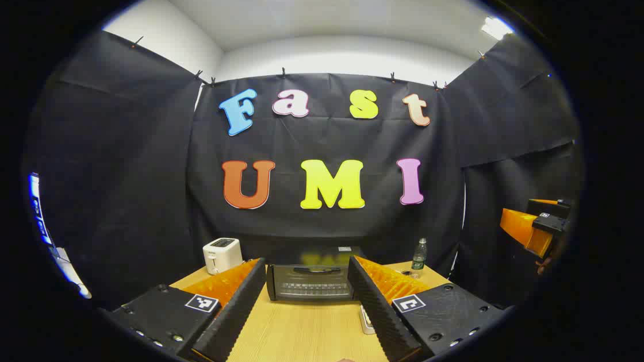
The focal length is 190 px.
Operator: distance camera the small plastic bottle
Robot: 23.5 inches
Operator: I'd like the distance from the camera to pixel (367, 231).
Robot: 35.2 inches
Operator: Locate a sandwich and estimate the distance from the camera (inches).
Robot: sandwich not found
